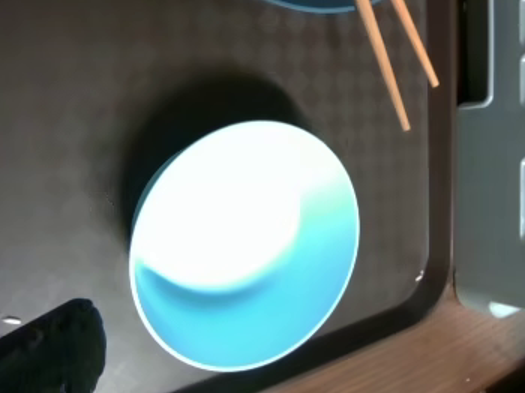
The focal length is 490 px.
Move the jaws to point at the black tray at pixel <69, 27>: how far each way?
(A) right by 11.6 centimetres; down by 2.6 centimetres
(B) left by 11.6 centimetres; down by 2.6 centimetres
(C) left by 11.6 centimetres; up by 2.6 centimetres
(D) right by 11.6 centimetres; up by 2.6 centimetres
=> (C)
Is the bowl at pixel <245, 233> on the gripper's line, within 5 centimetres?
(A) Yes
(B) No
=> (B)
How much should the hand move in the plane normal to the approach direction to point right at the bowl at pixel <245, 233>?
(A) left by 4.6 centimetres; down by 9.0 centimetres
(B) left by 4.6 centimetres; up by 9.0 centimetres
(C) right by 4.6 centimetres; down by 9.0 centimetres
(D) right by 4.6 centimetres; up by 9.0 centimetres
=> (A)
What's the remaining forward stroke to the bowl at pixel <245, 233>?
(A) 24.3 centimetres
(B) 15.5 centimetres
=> (B)
